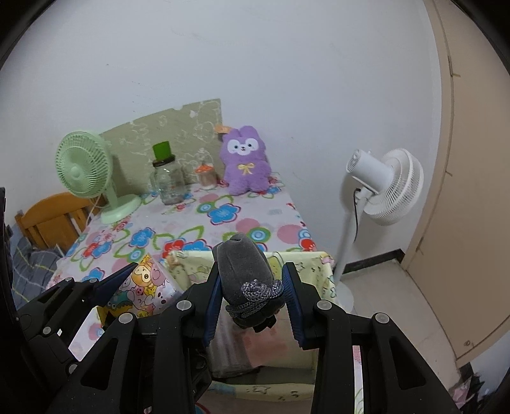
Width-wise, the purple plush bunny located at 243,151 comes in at 12.3 centimeters.
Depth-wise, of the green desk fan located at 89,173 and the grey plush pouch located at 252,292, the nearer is the grey plush pouch.
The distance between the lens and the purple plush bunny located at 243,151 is 53.7 centimeters.
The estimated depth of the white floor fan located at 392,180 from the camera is 51.7 centimeters.
